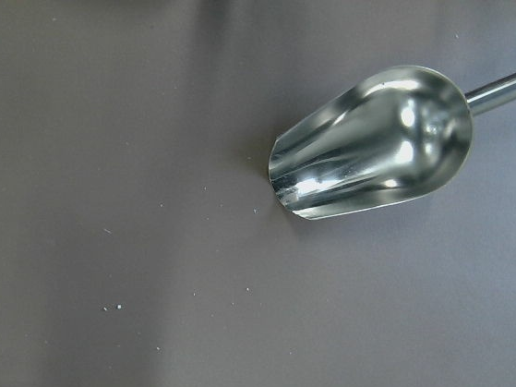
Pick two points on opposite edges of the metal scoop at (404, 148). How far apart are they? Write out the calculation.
Actual size ≈ 9.7 cm
Opposite edges: (369, 78), (427, 193)
Apparent size = √((427 − 369)² + (193 − 78)²) = 129 px
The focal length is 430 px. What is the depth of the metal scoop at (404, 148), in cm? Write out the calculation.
Depth = focal length × actual size / apparent size = 430 × 9.7 / 129 = 32.3 cm
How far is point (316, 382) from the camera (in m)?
0.343
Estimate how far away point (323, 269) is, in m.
0.346
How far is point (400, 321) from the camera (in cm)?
34.8
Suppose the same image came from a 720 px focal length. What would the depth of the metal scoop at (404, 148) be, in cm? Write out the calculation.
Depth = focal length × actual size / apparent size = 720 × 9.7 / 129 = 54.1 cm
